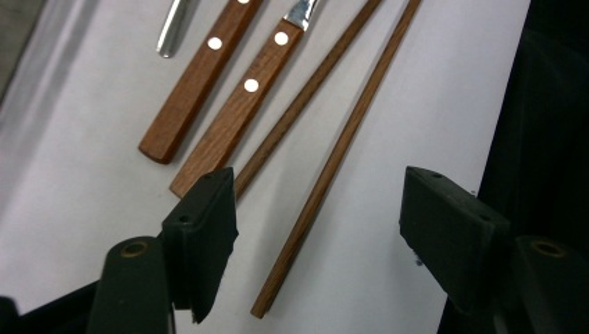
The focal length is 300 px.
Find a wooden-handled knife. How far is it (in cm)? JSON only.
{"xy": [220, 141], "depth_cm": 13.8}
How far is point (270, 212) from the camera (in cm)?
14.4
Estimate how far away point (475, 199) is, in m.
0.081
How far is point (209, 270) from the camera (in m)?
0.074
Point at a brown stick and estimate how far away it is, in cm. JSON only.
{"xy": [302, 228], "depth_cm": 14.2}
